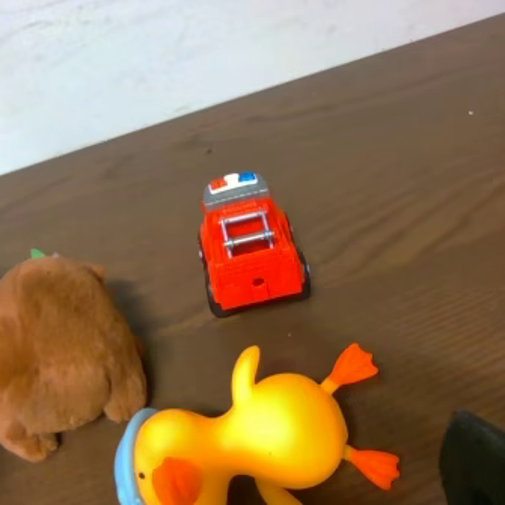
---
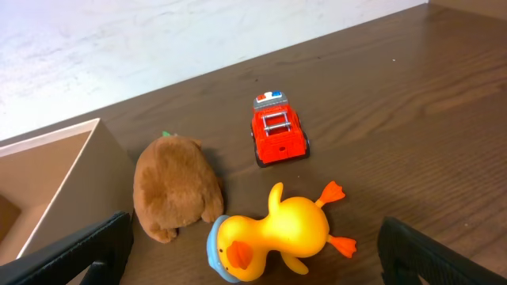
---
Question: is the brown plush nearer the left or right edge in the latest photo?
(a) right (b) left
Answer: b

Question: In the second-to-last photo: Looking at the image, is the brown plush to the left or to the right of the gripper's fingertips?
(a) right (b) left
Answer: b

